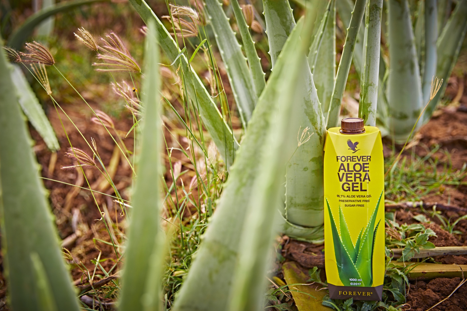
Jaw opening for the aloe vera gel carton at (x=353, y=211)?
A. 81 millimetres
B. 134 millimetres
A.
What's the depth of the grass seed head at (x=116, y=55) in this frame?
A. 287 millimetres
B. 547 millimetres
B.
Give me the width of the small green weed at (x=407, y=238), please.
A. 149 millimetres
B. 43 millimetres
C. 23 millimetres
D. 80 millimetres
D.
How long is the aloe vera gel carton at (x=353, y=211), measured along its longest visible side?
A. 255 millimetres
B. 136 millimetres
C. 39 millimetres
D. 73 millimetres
A.
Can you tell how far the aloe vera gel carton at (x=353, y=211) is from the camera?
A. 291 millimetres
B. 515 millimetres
B.
